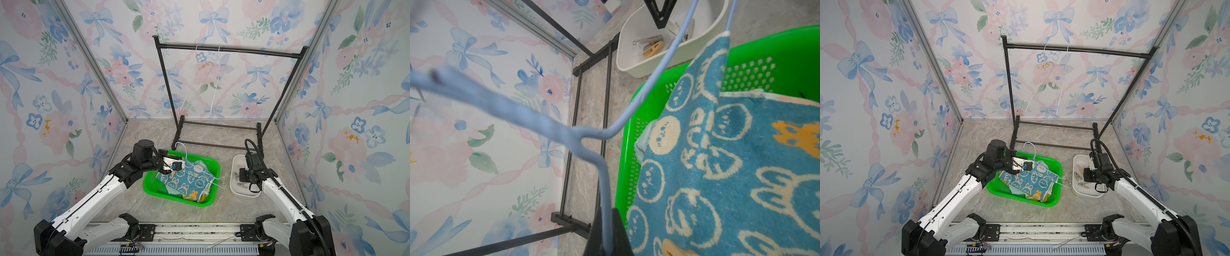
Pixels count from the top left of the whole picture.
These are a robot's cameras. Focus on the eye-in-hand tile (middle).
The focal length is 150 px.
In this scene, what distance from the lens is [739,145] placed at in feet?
0.53

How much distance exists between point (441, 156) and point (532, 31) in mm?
576

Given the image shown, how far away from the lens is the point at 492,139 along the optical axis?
18.60 inches

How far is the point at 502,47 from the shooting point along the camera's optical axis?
0.57 metres

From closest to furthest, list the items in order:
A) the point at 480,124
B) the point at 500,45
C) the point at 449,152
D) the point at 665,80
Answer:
1. the point at 665,80
2. the point at 449,152
3. the point at 480,124
4. the point at 500,45

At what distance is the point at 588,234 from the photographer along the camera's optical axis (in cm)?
38.2

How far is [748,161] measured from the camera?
0.502 ft

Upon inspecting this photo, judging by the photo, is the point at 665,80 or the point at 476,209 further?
the point at 476,209

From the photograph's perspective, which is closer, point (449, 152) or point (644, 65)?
point (644, 65)

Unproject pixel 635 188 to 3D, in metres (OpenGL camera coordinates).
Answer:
(0.036, -0.102, -0.263)

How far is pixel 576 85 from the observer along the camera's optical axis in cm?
69.8

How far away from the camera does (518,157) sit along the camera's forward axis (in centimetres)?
51.4

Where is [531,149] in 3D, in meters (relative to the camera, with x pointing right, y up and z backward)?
(-0.320, -0.077, -0.550)

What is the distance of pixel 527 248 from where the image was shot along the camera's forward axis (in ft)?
1.52

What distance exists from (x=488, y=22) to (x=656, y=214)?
2.660 ft

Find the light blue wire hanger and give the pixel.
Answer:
[595,133]

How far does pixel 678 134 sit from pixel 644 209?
0.10 metres

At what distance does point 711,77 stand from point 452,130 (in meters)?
0.63
